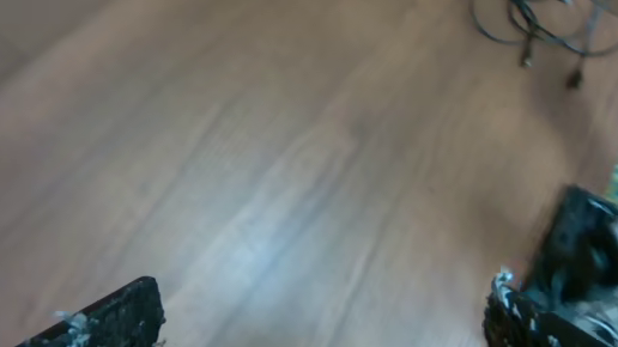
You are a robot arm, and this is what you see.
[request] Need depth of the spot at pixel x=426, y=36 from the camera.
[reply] 64.9 centimetres
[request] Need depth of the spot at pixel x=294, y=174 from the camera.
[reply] 54.6 centimetres
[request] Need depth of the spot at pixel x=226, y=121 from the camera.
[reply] 56.4 centimetres
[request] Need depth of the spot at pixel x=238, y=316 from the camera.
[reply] 47.9 centimetres
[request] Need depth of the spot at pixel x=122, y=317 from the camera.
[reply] 8.1 centimetres
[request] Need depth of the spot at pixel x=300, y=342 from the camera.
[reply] 47.5 centimetres
